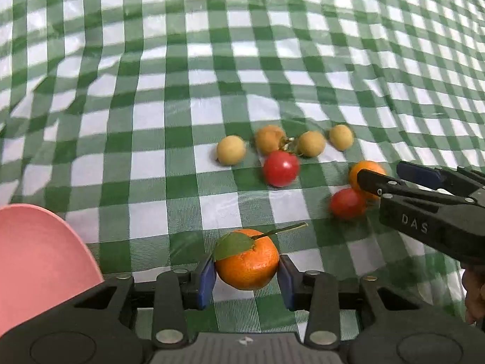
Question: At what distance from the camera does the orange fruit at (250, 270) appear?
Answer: 12.7cm.

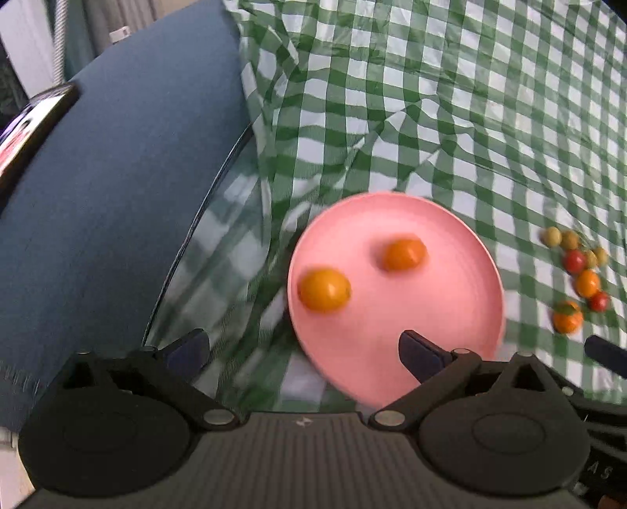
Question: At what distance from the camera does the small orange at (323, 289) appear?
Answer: 21.7cm.

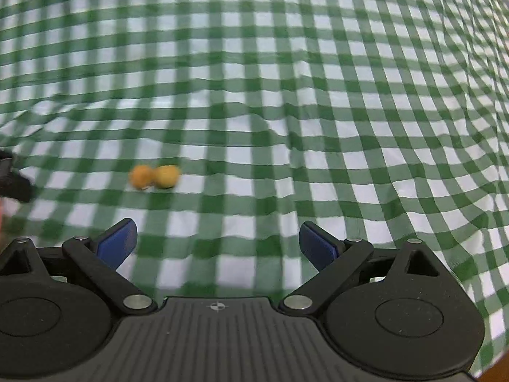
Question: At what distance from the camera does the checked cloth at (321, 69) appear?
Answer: 43.0cm.

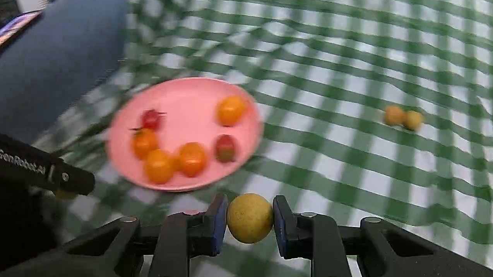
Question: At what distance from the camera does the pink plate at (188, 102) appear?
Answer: 41.2cm.

